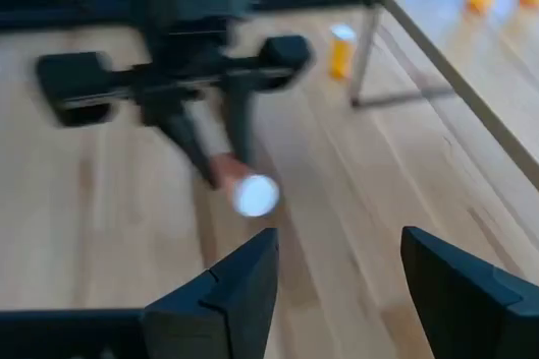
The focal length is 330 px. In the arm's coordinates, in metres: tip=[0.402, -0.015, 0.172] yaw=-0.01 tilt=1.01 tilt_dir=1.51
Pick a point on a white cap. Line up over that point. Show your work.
White cap: at (257, 189)
Spot straight below the gripper: (309, 348)
Error right in the image ~ -0.041 m
Error up in the image ~ 0.070 m
Image right, in the arm's axes = (cos(yaw), sin(yaw)) = (cos(-0.01), sin(-0.01)) = (1.000, -0.010)
Image up, in the arm's axes = (-sin(yaw), cos(yaw)) = (0.010, 1.000)
Move = error right * image right + error up * image up = -0.041 * (1.000, -0.010) + 0.070 * (0.010, 1.000) = (-0.040, 0.070) m
Goal = tip + move = (0.402, -0.015) + (-0.040, 0.070) = (0.362, 0.055) m
Distance to move = sqrt((-0.040)**2 + 0.070**2) = 0.081 m
Lined up before the move (within 0.02 m)? 0.081 >= 0.02, so no
